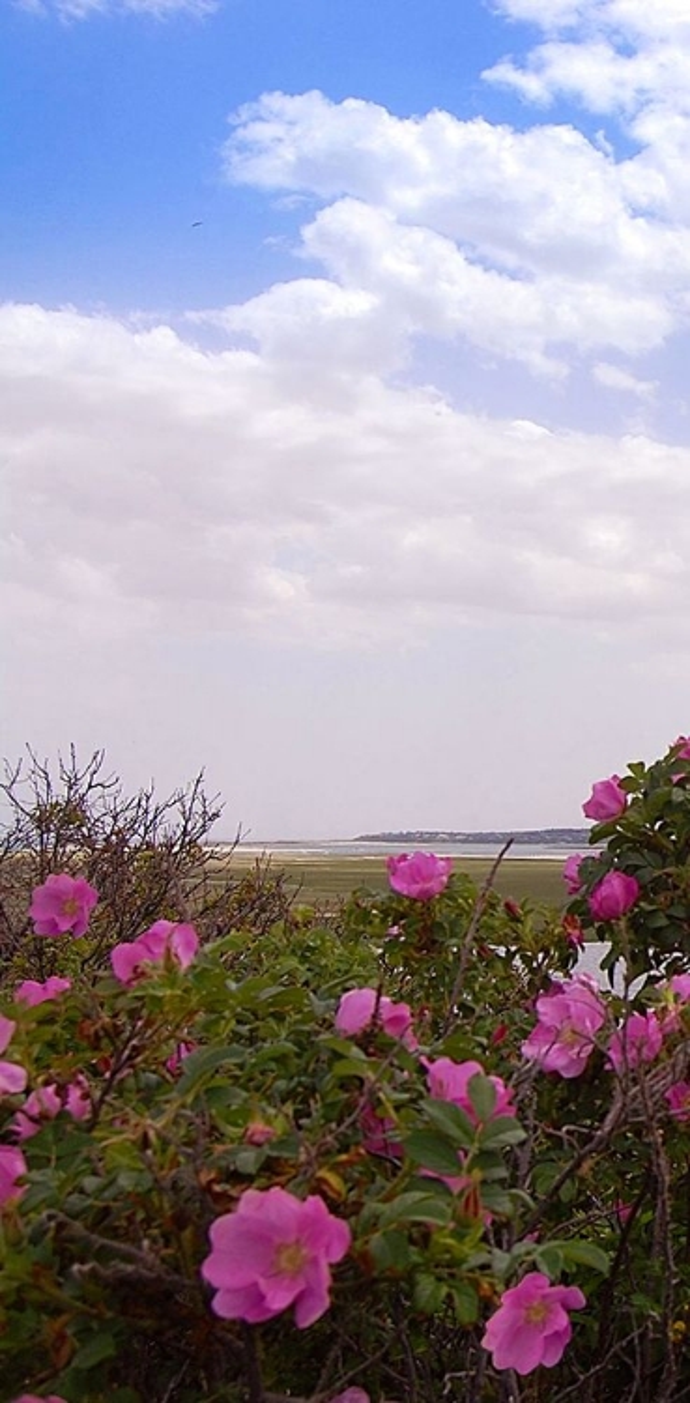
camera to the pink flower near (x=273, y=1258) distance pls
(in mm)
1058 millimetres
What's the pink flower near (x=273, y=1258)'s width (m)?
0.075 metres
